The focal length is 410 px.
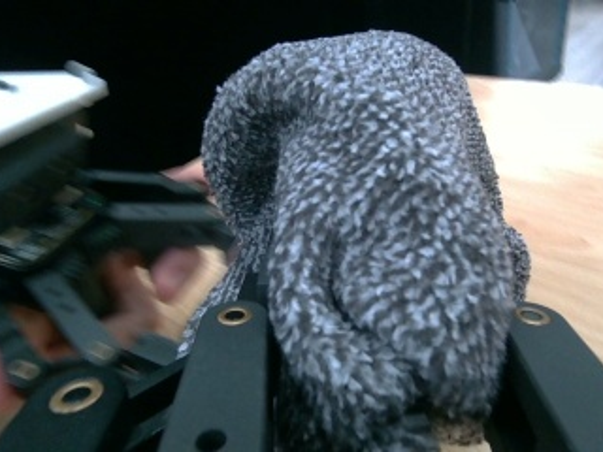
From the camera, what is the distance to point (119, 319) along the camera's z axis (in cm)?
21.1

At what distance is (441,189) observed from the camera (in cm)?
6.7

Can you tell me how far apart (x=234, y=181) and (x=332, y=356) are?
53mm

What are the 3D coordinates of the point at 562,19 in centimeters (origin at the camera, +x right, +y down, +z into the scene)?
(104.8, -83.0, 157.2)

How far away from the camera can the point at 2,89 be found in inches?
5.84

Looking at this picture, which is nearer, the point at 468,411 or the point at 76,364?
the point at 468,411

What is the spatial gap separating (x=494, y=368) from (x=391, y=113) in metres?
0.047

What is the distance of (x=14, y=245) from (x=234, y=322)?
4.99 inches

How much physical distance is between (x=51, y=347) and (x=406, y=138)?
0.159 metres

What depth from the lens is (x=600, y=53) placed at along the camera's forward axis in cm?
182.3

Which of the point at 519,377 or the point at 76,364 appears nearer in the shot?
the point at 519,377

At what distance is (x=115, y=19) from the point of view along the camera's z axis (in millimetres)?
795

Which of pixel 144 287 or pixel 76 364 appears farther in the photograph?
pixel 144 287

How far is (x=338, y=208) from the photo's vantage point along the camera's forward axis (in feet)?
0.230

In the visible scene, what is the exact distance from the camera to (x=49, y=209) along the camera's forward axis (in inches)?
6.69

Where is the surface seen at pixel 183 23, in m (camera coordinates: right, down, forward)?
(-0.261, -0.453, 0.926)

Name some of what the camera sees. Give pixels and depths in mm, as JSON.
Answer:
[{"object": "grey cloth", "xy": [370, 206], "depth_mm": 69}]

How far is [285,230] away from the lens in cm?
7.4
